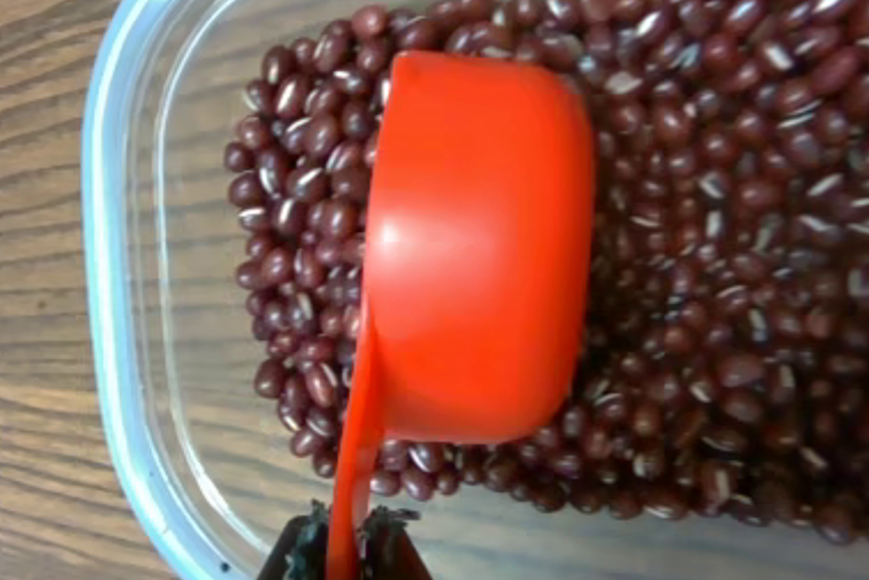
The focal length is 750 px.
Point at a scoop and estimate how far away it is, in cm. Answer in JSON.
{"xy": [479, 219], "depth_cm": 9.7}
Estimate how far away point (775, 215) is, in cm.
11.8
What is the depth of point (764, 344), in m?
0.119
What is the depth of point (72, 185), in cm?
22.0
